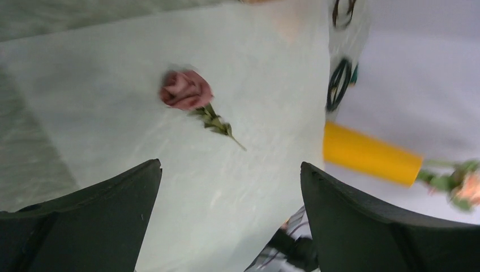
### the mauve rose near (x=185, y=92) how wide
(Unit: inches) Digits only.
2.1

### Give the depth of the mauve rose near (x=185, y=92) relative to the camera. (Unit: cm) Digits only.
24.8

